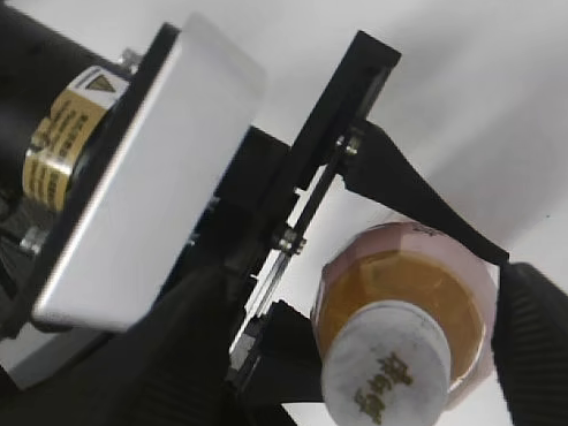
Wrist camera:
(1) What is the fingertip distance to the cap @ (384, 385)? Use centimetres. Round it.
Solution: 2 centimetres
